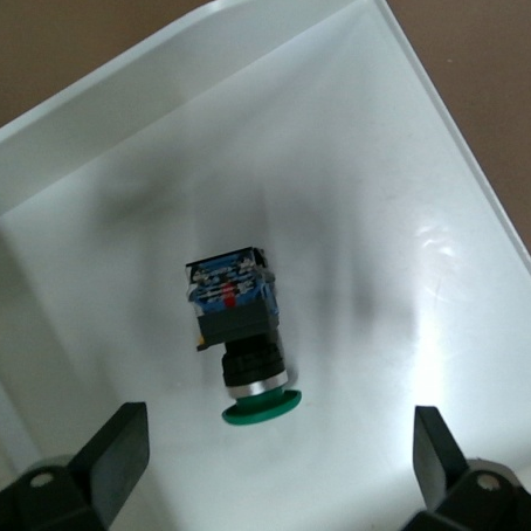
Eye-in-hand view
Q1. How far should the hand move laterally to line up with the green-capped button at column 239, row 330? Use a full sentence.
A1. The side-to-side move that centers the gripper on the green-capped button at column 239, row 330 is 2 cm to the left.

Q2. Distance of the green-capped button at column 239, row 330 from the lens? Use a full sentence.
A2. From the viewpoint of this photo, the green-capped button at column 239, row 330 is 21 cm away.

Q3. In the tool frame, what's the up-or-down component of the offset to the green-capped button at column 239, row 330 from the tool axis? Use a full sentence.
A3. Looking through the wrist camera, the vertical separation between the gripper's forward line and the green-capped button at column 239, row 330 is 2 cm up.

